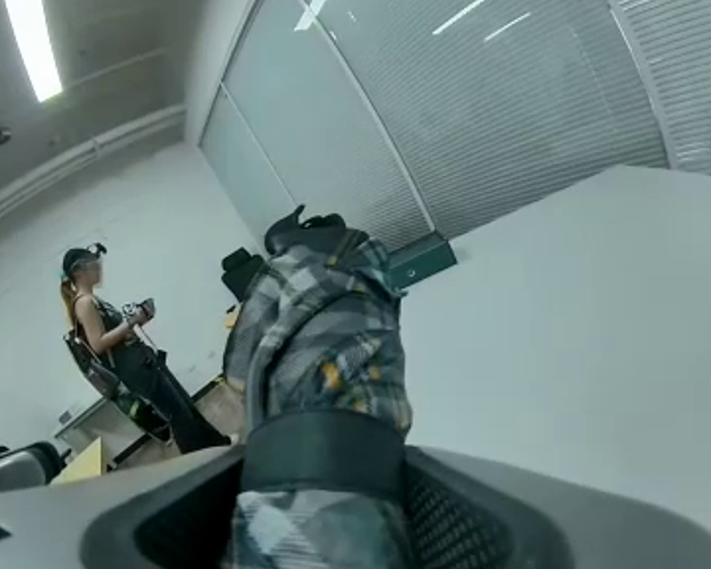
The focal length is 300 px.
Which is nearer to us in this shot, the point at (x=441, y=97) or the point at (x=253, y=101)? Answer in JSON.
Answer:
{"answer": "point at (x=441, y=97)"}
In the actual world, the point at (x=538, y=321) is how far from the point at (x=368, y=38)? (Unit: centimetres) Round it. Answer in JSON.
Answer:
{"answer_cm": 138}
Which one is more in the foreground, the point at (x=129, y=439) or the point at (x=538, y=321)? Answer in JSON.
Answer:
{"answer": "point at (x=538, y=321)"}
